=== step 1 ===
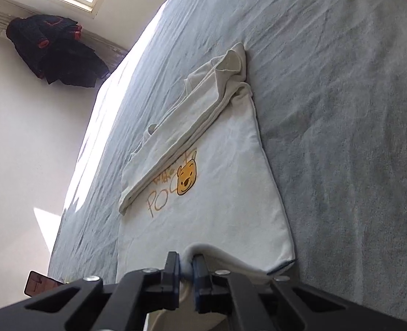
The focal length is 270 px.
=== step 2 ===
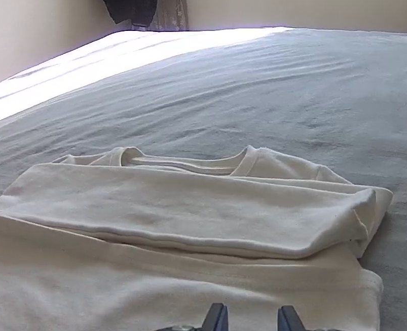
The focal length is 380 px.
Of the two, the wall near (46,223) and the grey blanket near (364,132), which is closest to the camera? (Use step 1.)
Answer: The grey blanket
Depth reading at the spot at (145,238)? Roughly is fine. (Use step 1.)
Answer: 404 millimeters
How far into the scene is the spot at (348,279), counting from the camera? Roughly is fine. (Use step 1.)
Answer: 147 millimeters
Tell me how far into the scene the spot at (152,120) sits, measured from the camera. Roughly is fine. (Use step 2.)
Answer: 539 millimeters
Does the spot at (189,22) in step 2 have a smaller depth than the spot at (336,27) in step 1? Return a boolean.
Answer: False
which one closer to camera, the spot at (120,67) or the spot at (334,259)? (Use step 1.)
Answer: The spot at (334,259)
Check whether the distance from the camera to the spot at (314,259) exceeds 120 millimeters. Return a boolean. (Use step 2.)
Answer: True
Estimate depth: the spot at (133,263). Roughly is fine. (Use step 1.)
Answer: 405 millimeters
